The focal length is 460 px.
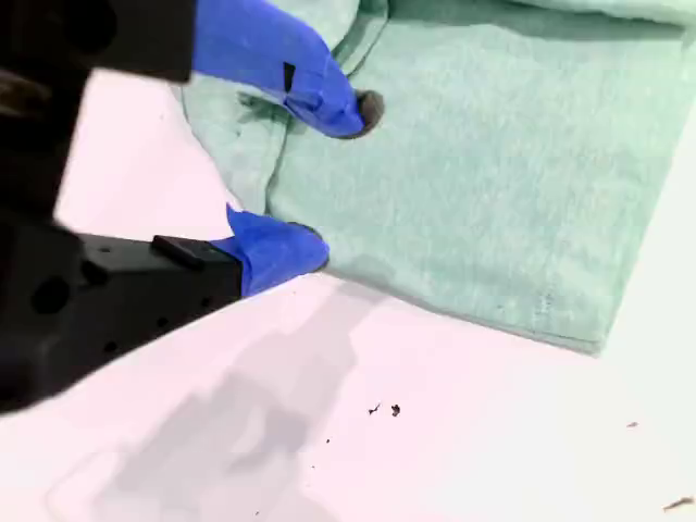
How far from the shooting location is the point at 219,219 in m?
0.213

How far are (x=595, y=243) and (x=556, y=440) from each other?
71 mm

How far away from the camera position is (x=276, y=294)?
18.8 cm

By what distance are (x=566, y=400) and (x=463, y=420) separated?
3.2 cm

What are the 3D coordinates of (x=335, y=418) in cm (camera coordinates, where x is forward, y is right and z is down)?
(16.3, -1.3, 6.4)

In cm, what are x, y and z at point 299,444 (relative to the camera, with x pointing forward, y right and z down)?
(16.2, -2.5, 7.3)

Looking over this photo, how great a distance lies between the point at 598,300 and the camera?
15.3cm

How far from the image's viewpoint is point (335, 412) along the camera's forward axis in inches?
6.46

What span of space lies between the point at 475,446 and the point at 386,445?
0.029 metres

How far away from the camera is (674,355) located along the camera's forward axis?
5.78 inches

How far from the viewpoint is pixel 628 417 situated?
14.2cm

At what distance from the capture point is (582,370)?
0.495 ft

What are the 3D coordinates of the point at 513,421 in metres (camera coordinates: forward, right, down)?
(0.149, 0.044, 0.059)

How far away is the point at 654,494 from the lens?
133 mm

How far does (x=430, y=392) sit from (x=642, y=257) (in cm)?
8.8

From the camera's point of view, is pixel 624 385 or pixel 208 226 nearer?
pixel 624 385

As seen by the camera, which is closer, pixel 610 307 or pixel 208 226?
pixel 610 307

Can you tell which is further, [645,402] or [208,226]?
[208,226]

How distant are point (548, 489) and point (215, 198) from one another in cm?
18.1

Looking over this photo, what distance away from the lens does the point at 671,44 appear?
17.6 centimetres
